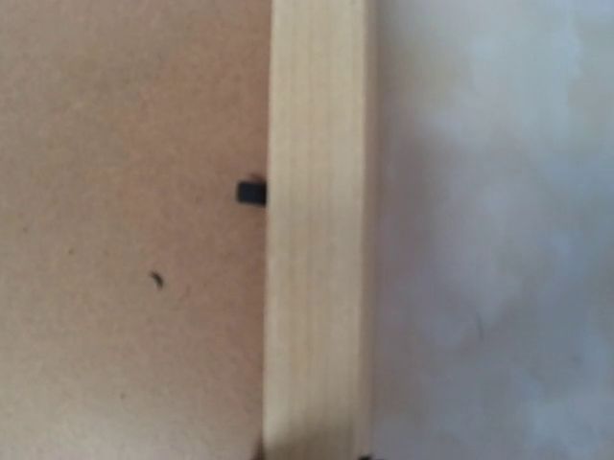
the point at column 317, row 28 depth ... 106 millimetres
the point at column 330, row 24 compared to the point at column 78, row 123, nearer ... The point at column 330, row 24
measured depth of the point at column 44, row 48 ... 133 millimetres
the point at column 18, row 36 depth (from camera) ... 135 millimetres
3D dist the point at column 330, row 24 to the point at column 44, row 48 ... 89 millimetres
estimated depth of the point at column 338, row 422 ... 94 millimetres
